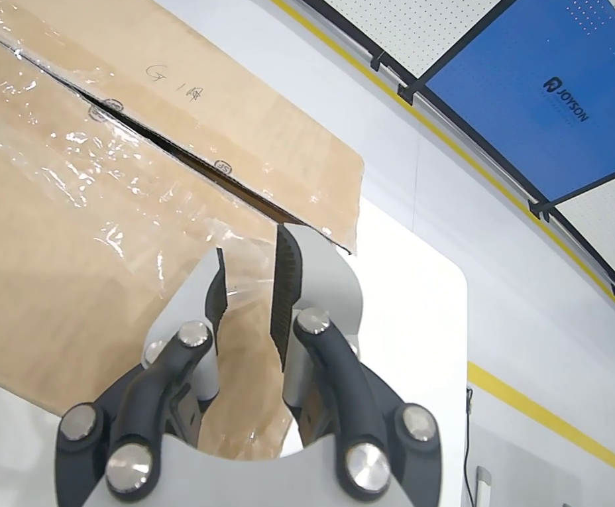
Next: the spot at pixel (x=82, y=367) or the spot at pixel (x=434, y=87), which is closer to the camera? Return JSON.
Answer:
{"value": "spot at pixel (x=82, y=367)"}
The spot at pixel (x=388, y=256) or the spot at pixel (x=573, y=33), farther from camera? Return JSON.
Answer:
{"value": "spot at pixel (x=573, y=33)"}
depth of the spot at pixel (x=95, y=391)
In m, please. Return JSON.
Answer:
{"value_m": 0.12}
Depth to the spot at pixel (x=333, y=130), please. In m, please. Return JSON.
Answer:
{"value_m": 1.67}
